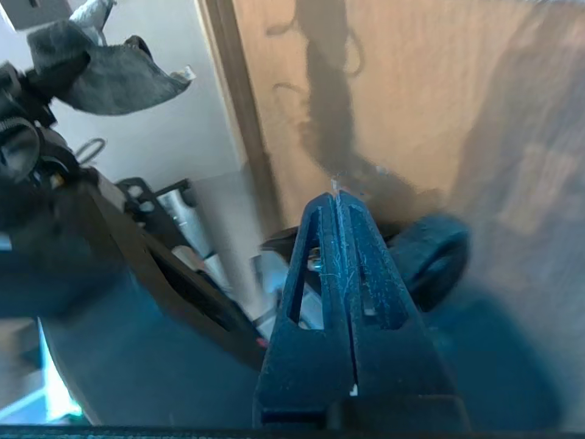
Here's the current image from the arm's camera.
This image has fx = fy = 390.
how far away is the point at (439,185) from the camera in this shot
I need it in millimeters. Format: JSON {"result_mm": 554}
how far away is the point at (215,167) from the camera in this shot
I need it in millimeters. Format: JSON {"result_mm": 989}
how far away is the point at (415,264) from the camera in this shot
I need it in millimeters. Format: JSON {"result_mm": 494}
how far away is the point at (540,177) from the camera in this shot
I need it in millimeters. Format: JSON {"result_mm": 417}
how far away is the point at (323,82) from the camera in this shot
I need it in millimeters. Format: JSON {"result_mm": 686}
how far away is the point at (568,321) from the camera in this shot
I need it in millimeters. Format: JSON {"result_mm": 462}
